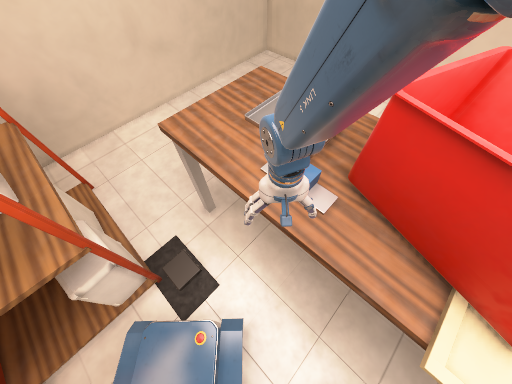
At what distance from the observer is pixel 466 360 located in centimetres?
42.8

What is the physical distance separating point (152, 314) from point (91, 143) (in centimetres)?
165.4

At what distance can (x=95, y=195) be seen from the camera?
1520 millimetres

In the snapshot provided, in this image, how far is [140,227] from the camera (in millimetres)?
1437

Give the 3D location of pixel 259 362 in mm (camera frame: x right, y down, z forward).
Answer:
(17, 833, 1020)

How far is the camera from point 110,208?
1.528 metres

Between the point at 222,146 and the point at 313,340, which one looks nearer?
the point at 222,146

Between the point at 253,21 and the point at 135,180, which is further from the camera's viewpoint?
the point at 253,21

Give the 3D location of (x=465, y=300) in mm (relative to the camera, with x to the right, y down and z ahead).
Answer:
(482, 249, 480)

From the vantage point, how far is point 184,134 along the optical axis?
848 millimetres

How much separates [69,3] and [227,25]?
1.381 m

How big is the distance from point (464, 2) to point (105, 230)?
167.7cm

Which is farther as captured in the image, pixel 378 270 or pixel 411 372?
pixel 411 372

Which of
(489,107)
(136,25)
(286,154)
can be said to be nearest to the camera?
(286,154)

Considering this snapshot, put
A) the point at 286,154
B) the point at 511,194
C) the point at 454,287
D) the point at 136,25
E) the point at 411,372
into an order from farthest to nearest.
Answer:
the point at 136,25 → the point at 411,372 → the point at 454,287 → the point at 511,194 → the point at 286,154

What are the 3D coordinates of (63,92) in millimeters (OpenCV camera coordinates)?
(-1468, -759, 1593)

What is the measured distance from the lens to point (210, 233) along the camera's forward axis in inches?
55.03

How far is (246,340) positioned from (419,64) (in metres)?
1.274

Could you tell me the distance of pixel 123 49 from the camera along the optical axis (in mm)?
1710

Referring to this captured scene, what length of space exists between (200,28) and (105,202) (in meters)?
1.852

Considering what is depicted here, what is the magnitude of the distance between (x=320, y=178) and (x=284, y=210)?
0.400 metres

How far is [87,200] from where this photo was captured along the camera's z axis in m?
1.479

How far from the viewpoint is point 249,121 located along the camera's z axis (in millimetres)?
867
